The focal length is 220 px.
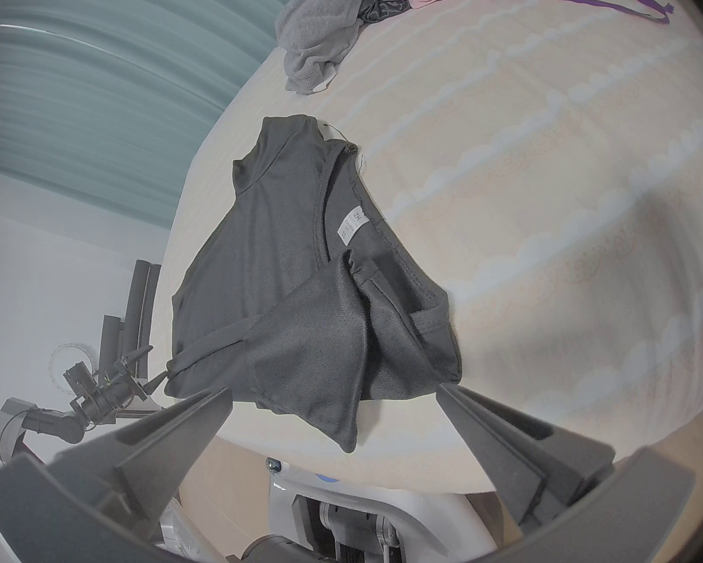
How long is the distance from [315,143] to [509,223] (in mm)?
213

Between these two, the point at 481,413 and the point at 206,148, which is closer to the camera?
the point at 481,413

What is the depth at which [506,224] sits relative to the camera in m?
0.12

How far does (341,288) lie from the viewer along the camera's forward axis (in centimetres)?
14.2

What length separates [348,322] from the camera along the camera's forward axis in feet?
0.46

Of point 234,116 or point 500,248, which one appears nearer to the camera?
point 500,248

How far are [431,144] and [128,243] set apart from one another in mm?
2817

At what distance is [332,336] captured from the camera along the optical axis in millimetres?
145

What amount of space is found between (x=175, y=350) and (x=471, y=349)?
61.5 centimetres

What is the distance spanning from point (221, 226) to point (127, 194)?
2.29m

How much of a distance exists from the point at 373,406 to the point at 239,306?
0.22m

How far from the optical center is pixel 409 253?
0.15 m

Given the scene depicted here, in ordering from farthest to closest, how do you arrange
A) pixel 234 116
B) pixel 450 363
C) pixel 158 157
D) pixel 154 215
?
pixel 154 215
pixel 158 157
pixel 234 116
pixel 450 363

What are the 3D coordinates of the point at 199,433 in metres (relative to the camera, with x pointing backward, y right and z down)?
(-0.061, -0.054, 0.056)

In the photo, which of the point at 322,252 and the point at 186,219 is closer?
the point at 322,252

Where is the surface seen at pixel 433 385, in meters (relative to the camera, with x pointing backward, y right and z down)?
(-0.120, 0.048, 0.059)

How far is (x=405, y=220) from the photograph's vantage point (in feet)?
0.53

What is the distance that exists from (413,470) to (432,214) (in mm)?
171

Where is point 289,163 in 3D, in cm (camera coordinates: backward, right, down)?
(-27.0, -7.9, -15.7)

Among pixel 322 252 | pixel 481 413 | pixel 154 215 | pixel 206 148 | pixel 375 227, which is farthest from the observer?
pixel 154 215

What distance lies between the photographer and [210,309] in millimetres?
336

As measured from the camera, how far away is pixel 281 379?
0.561 feet

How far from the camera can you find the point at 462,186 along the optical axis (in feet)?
0.46
